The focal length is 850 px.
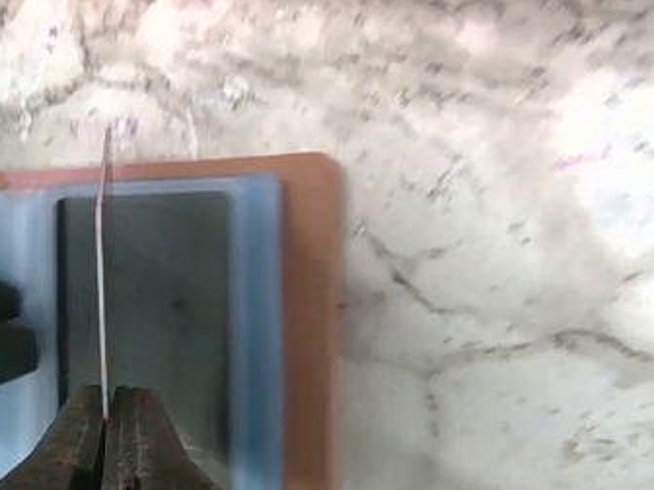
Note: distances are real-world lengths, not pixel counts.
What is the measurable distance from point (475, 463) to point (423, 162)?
2.78 inches

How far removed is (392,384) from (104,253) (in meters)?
0.08

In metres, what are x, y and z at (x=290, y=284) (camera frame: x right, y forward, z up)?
(-0.010, 0.212, -0.010)

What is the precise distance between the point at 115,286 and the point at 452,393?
90 millimetres

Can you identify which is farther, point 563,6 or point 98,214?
point 98,214

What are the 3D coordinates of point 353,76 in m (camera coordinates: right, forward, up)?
(0.005, 0.211, 0.040)

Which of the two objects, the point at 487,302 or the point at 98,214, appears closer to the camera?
the point at 487,302

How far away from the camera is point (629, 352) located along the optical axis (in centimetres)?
19.3

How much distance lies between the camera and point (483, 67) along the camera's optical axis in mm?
202

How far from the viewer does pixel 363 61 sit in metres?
0.21

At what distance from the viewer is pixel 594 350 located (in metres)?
0.20

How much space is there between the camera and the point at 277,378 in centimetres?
21.1

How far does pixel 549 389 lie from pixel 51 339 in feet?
0.42

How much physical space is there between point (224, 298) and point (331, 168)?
0.136 ft

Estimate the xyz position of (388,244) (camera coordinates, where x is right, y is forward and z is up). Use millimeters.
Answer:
(13, 208, 0)

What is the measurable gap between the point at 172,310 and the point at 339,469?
5.8 centimetres

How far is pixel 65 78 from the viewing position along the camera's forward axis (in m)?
0.23

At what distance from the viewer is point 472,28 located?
20.3cm

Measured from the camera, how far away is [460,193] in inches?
7.99

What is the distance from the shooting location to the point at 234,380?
212 millimetres

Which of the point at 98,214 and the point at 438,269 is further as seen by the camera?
the point at 98,214
